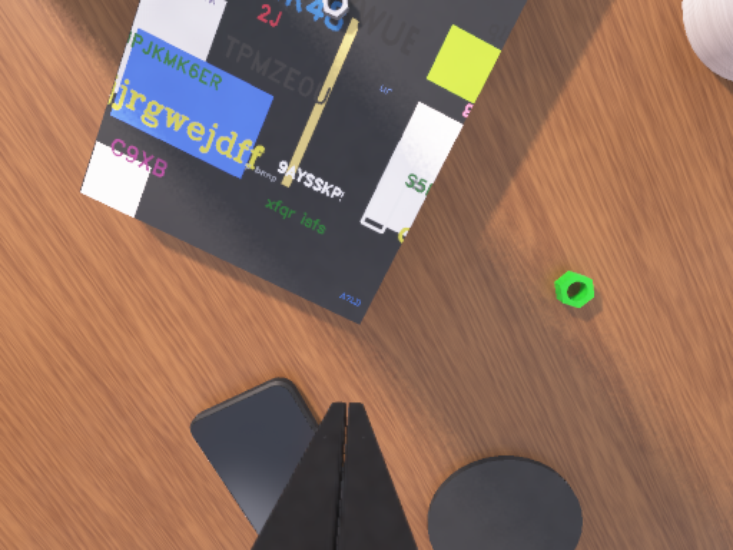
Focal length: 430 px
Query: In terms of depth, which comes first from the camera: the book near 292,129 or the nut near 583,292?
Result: the book
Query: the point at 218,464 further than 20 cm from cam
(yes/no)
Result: yes
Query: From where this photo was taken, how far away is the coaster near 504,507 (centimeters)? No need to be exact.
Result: around 26 cm
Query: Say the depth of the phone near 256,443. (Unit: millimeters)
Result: around 248 mm
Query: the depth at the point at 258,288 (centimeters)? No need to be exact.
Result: around 23 cm
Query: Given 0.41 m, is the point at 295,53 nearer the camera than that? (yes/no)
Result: yes
